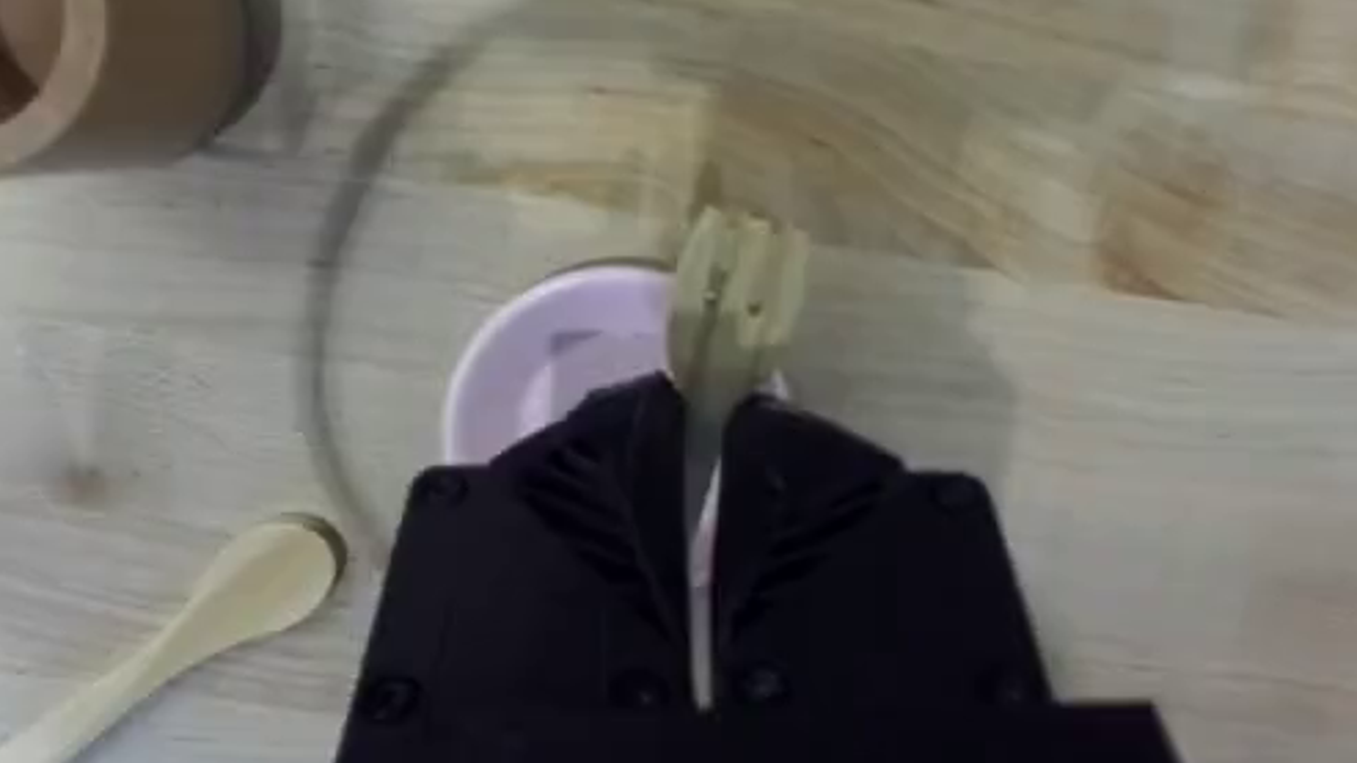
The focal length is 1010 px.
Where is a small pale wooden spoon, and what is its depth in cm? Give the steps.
Pixel: (265, 588)
Edge pixels: (3, 743), (338, 536)
Span in pixels = sqrt((338 - 3)^2 + (743 - 536)^2) = 394 px
Actual span ≈ 10.1 cm
Depth = focal length * actual span / span in pixels = 1010 * 10.1 / 394 = 25.9 cm
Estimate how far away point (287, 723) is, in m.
0.253
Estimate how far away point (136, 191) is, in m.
0.225
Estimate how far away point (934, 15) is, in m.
0.222
